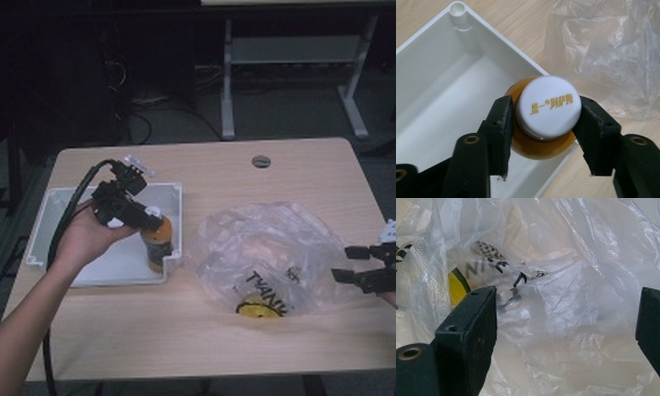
viewer distance to the point at (572, 391)	16.9 cm
the point at (549, 344) distance to camera	18.3 cm
sensor-to-point at (574, 293) distance	17.5 cm
dist the point at (435, 199) to the point at (533, 363)	14.2 cm
more distant: the point at (481, 324) or the point at (564, 289)	the point at (564, 289)
